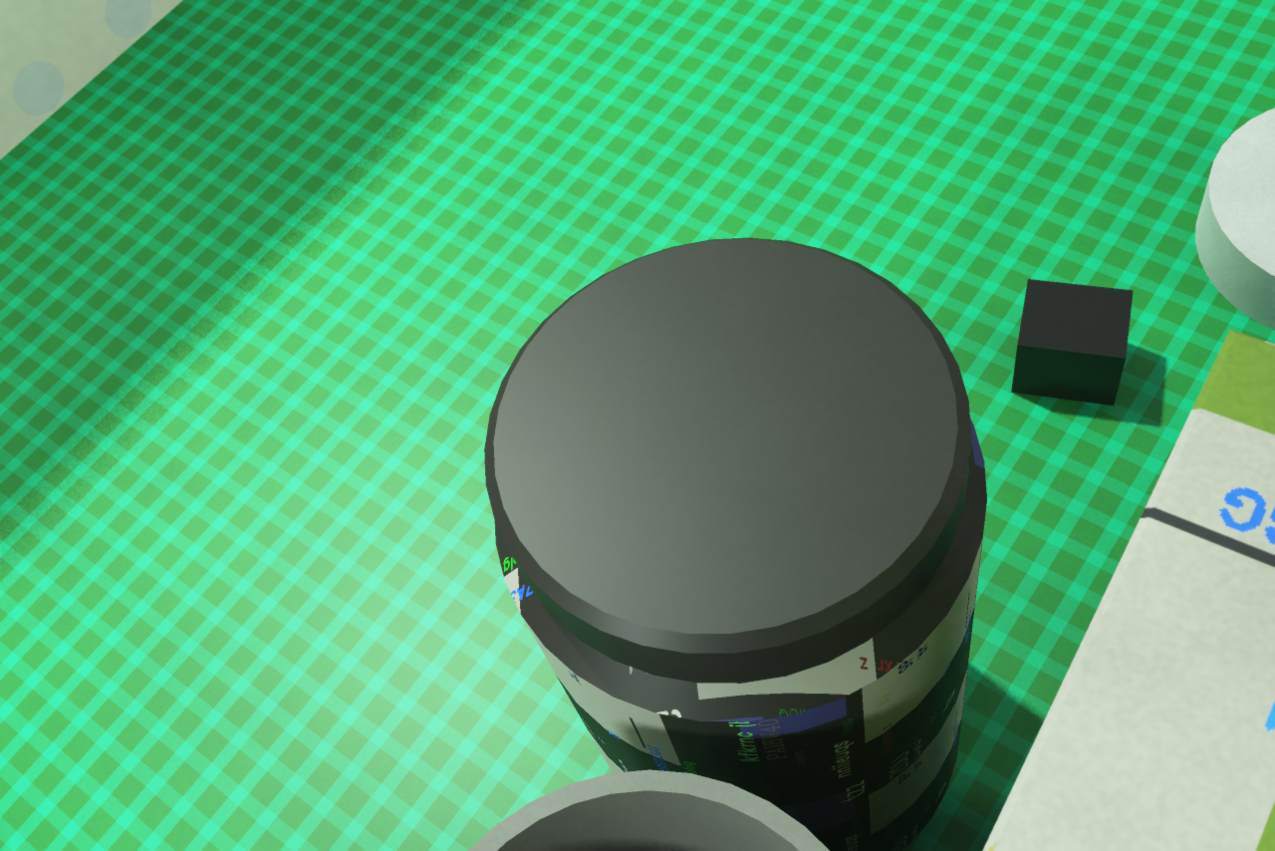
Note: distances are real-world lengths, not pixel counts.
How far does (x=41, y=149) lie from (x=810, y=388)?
36.6cm

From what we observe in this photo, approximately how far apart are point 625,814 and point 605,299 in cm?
8.0

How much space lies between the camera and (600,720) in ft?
0.710

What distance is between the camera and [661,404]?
0.651ft

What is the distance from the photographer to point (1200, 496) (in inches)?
4.95

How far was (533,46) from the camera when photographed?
447mm

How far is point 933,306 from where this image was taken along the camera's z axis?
0.362 metres

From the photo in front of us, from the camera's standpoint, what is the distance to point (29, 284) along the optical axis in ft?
1.396

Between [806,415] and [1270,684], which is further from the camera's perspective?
[806,415]

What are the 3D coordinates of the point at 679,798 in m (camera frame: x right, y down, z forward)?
(0.006, 0.054, 0.189)

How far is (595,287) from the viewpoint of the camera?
0.698ft

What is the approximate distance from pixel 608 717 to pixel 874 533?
5.7cm

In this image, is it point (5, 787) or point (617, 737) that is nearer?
point (617, 737)

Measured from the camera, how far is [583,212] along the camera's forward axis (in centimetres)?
40.2

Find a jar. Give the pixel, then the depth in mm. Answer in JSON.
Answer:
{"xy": [750, 528], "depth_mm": 185}

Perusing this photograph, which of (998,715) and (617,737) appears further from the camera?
(998,715)

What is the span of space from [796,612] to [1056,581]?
6.22 inches

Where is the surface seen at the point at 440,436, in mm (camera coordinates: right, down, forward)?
(-55, 3, 366)
